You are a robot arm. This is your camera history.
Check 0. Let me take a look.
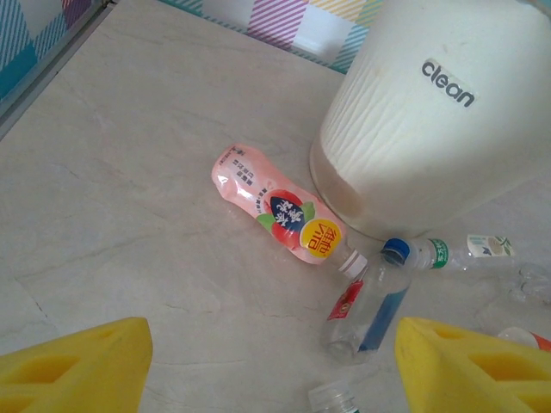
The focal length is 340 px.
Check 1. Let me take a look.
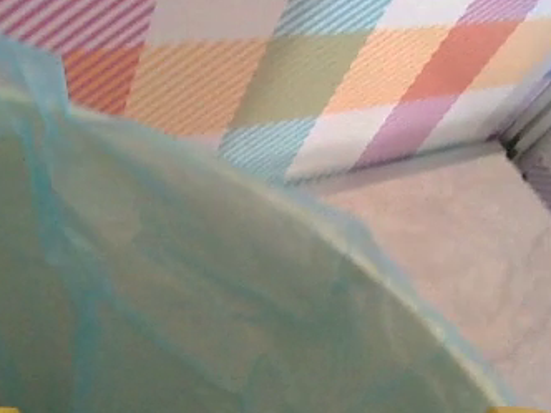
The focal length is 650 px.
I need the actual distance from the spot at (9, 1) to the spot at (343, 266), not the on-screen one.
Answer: 9.1 inches.
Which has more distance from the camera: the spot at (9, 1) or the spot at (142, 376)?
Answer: The spot at (9, 1).
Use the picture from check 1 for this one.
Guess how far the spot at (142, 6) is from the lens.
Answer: 13.1 inches.
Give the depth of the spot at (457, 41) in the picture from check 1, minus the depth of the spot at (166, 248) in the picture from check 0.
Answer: 6.2 inches.
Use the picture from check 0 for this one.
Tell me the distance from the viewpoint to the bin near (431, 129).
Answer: 11.5 inches.
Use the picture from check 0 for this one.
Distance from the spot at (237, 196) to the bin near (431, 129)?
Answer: 8.3 inches.
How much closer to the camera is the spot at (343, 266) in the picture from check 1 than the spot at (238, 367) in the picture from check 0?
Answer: 7.6 inches.
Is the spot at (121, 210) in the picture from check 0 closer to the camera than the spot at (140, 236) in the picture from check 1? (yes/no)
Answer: No.
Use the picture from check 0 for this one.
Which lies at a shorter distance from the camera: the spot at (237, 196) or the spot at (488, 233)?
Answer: The spot at (237, 196).
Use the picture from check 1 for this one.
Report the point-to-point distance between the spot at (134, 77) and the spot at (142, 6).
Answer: 2.1 inches.
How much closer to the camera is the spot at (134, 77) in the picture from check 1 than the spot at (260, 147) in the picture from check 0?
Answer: 4.2 inches.
